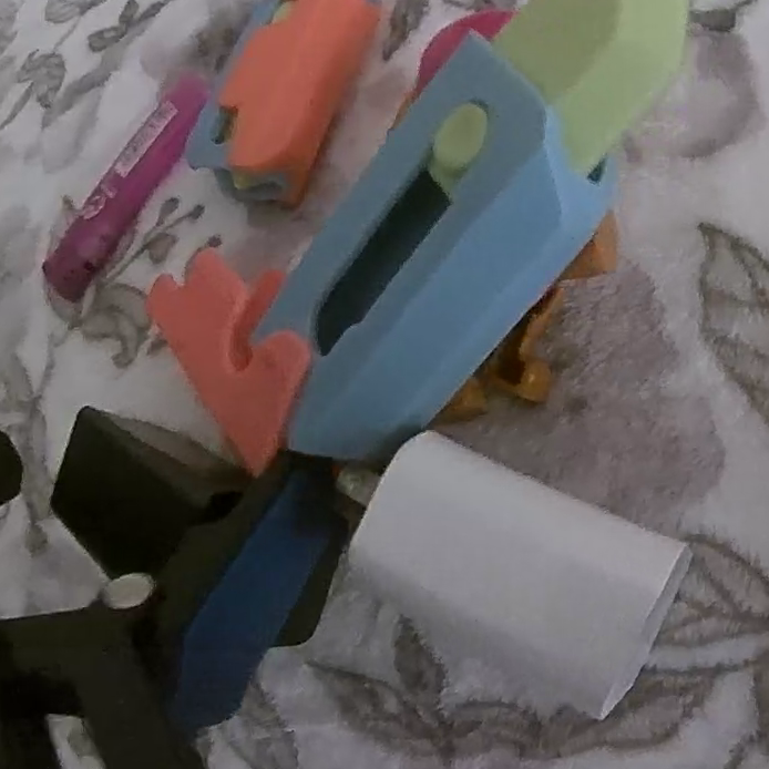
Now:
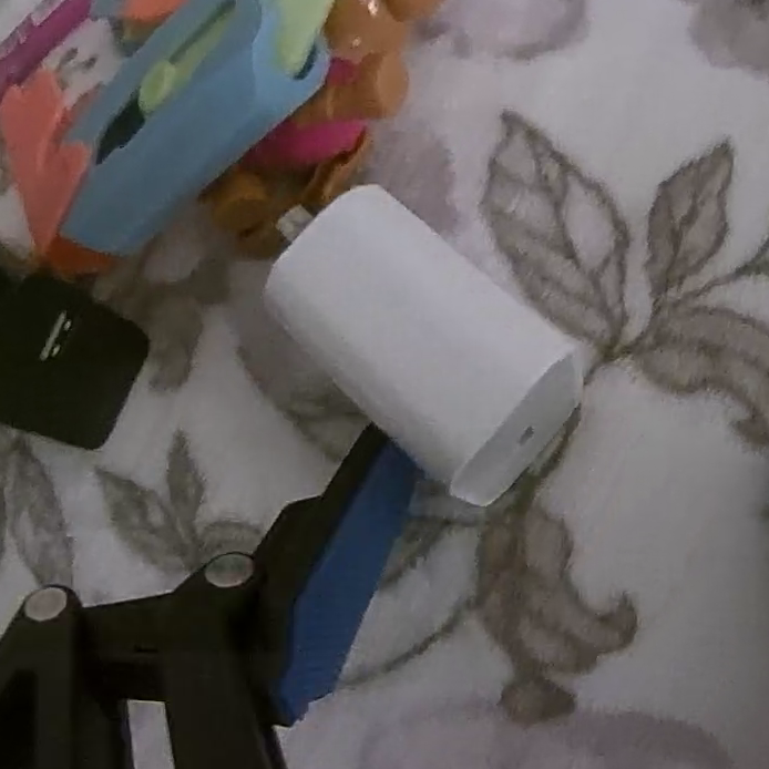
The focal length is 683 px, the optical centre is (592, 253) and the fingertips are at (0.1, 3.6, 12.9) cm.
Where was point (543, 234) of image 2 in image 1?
out of view
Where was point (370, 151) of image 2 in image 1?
[564, 291]
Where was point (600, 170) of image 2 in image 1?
out of view
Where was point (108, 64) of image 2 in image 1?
[220, 216]
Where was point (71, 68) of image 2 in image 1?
[174, 220]
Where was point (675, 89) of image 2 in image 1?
out of view
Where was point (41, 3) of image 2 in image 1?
[123, 151]
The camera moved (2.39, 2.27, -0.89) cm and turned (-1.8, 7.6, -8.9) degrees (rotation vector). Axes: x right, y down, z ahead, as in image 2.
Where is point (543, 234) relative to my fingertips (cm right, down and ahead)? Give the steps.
Match in image 1: out of view, so can't triangulate
Depth by eye ≈ 13.8 cm
Right of the camera = (x − centre x) × depth ÷ focal length = (543 − 592) × 13.8 ÷ 683 = -1.0 cm
Down from the camera = (y − centre y) × depth ÷ focal length = (234 − 253) × 13.8 ÷ 683 = -0.4 cm
From the fingertips = (right, down, depth) − fingertips = (-1.0, -0.4, 13.8) − (0.1, 3.6, 12.9) = (-1.1, -4.0, 0.9) cm
Is that point where the fingertips would close? no
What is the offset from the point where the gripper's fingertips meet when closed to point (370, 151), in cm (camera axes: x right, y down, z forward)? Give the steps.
Match in image 1: (564, 291)
Lens distortion: small
Corrected for the turn = (564, 291) rotated by (1.8, -7.6, 8.9) degrees = (469, 258)
Parallax in y = 258 − 151 = 107 px
Pixels from centre = 258 − 253 = 5 px
Depth = (focal length × move down − pixels from centre × move ahead) ÷ parallax = (683 × 2.27 − 5 × (-0.89)) ÷ 107 = (1550.41 − (-4.45)) ÷ 107 = 1554.86 ÷ 107 = 14.5 cm
Right of the camera ≈ -4.9 cm
Down from the camera ≈ -2.3 cm
From the fingertips = (right, down, depth) − fingertips = (-4.9, -2.3, 14.5) − (0.1, 3.6, 12.9) = (-5.0, -5.9, 1.6) cm
Is that point where the fingertips would close? no
